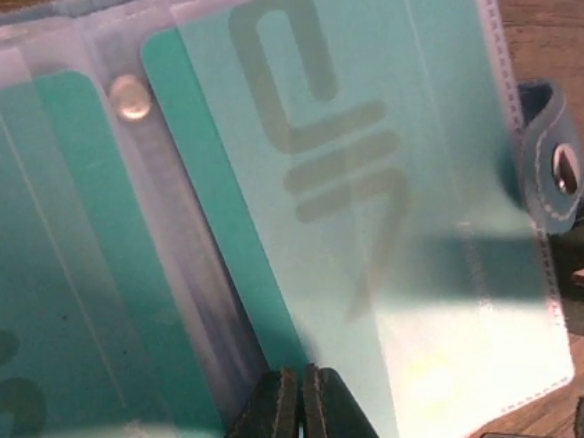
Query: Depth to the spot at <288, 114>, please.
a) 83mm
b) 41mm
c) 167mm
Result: a)
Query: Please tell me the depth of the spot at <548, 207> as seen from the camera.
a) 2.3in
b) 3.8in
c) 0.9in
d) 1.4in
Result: b)
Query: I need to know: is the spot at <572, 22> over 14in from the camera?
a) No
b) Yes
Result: a)
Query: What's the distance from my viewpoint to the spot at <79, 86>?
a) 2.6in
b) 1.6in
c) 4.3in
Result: a)
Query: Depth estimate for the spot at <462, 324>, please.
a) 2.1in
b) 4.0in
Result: b)
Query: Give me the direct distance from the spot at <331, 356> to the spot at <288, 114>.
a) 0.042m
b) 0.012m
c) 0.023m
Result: a)
